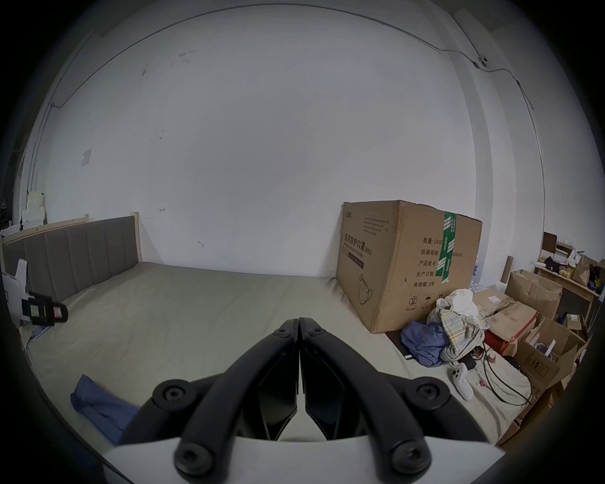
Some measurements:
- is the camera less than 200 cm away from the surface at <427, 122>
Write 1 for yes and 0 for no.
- 1
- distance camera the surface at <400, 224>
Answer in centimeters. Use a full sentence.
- The surface at <400, 224> sits 51.9 cm from the camera.
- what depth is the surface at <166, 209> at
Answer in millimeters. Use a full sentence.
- The estimated depth of the surface at <166, 209> from the camera is 1015 mm.
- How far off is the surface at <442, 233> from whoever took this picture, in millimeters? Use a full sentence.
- From the lens, the surface at <442, 233> is about 536 mm away.
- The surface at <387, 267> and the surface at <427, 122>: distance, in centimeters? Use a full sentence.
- The straight-line distance between the surface at <387, 267> and the surface at <427, 122> is 138.0 cm.
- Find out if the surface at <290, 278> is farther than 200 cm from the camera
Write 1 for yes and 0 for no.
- 0
